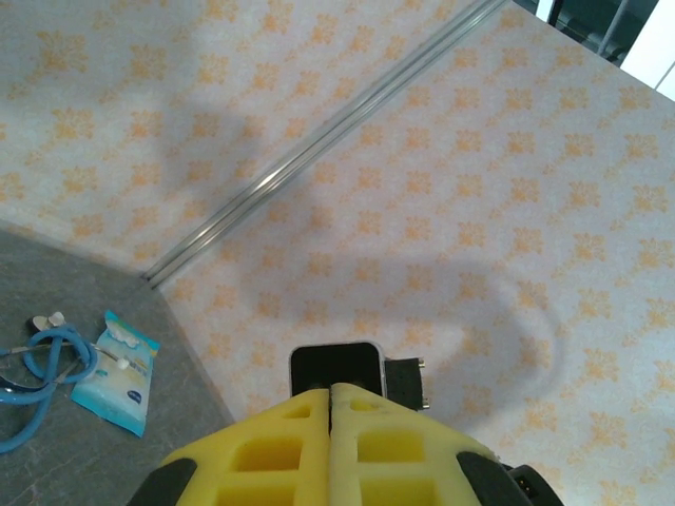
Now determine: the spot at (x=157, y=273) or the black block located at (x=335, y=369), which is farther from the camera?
the spot at (x=157, y=273)
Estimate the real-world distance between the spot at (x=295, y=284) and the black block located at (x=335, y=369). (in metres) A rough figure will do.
Around 0.61 m.
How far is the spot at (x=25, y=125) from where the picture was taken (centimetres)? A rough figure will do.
Depth: 49 cm.
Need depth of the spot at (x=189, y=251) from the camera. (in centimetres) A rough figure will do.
Estimated at 84 cm.
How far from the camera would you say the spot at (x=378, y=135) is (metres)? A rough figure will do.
Looks like 0.84 m.
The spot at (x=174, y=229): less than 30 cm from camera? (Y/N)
N
